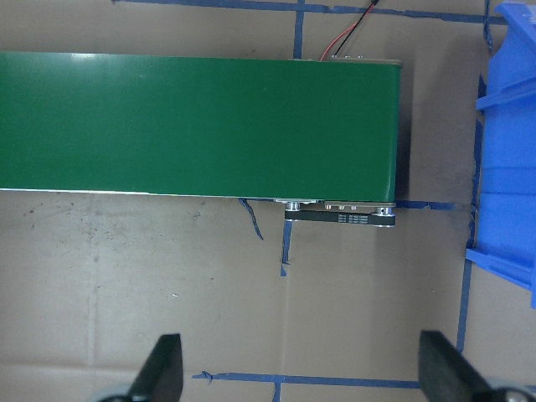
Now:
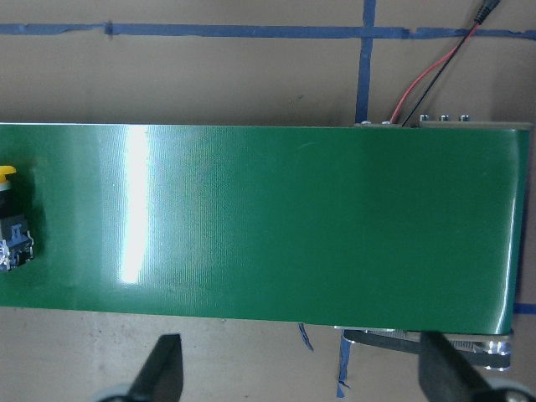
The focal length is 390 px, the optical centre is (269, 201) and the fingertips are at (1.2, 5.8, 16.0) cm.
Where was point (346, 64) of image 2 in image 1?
[285, 28]
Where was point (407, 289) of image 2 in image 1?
[322, 170]
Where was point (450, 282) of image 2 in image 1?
[352, 165]
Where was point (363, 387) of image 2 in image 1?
[301, 267]
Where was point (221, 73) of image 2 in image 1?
[195, 30]
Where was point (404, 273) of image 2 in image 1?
[320, 159]
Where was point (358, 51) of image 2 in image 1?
[294, 20]
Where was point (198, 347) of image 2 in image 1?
[175, 240]
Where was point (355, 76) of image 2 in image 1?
[292, 37]
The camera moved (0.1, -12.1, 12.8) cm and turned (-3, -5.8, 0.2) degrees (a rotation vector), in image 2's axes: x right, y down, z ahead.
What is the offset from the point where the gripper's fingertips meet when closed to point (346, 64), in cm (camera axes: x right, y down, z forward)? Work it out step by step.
In image 1: (285, 28)
Lens distortion: small
With the camera's turn undone = (285, 28) rotated by (3, 5.8, -0.2) degrees = (325, 1)
Disparity in y = 1 - 64 = -63 px
Pixels from centre = 1 - 201 = -200 px
Depth = (focal length · move down - pixels from centre · move ahead) / disparity = (390 · (-12.1) - (-200) · 12.8) / (-63) = (-4719 - (-2560)) / (-63) = -2159 / (-63) = 34.3 cm
Right of the camera = (x - centre x) · depth / focal length = (346 - 269) · 34.3 / 390 = 6.8 cm
Down from the camera = (y - centre y) · depth / focal length = (64 - 201) · 34.3 / 390 = -12.0 cm
From the fingertips = (right, down, depth) - fingertips = (6.8, -12.0, 34.3) - (1.2, 5.8, 16.0) = (5.6, -17.8, 18.3) cm
Between the fingers? no
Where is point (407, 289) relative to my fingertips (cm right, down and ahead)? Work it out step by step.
In image 1: (322, 170)
Lens distortion: small
With the camera's turn undone = (322, 170) rotated by (3, 5.8, -0.2) degrees = (363, 148)
Disparity in y = 148 - 289 = -141 px
Pixels from centre = 148 - 201 = -53 px
Depth = (focal length · move down - pixels from centre · move ahead) / disparity = (390 · (-12.1) - (-53) · 12.8) / (-141) = (-4719 - (-678.4)) / (-141) = -4040.6 / (-141) = 28.7 cm
Right of the camera = (x - centre x) · depth / focal length = (407 - 269) · 28.7 / 390 = 10.2 cm
Down from the camera = (y - centre y) · depth / focal length = (289 - 201) · 28.7 / 390 = 6.5 cm
From the fingertips = (right, down, depth) - fingertips = (10.2, 6.5, 28.7) - (1.2, 5.8, 16.0) = (9.0, 0.7, 12.7) cm
Between the fingers? no
